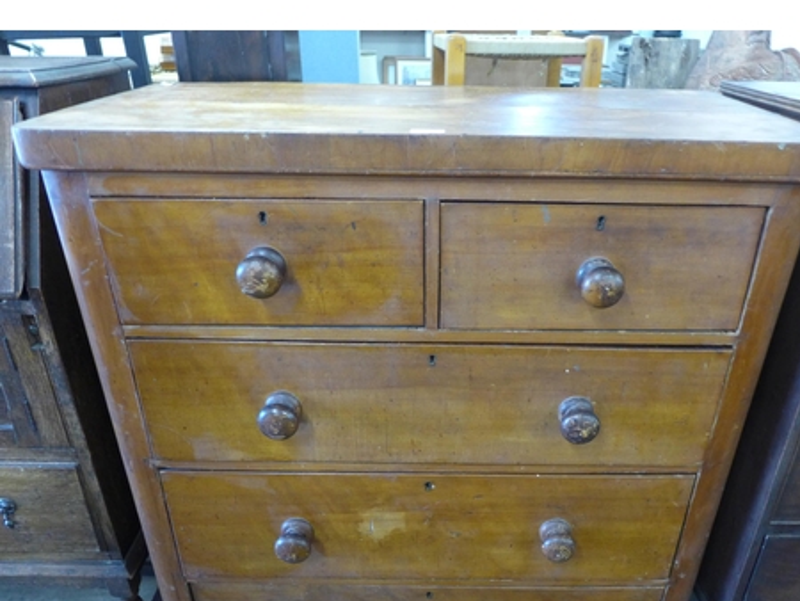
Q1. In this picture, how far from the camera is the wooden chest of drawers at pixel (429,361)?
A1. 4.3 ft

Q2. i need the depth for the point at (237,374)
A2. 4.3 ft

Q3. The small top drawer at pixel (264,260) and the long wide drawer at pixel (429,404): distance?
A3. 1.1 ft

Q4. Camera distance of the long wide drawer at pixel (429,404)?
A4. 4.4 ft

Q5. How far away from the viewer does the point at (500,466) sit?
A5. 4.6 ft

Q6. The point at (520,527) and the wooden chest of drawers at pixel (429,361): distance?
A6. 1.1 ft

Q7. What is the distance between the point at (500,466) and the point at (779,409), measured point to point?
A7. 1.6 ft

